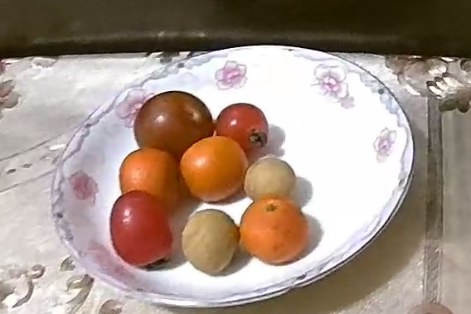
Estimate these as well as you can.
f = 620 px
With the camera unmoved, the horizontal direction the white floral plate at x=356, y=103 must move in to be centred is left.
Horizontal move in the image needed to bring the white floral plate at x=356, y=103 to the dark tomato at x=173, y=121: left.
